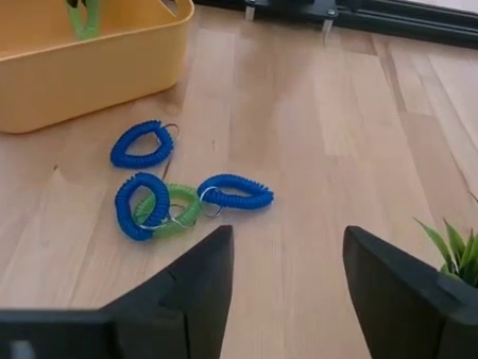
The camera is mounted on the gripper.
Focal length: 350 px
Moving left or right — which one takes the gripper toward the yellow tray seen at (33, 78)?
left

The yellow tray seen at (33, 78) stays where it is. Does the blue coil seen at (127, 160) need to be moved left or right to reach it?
left

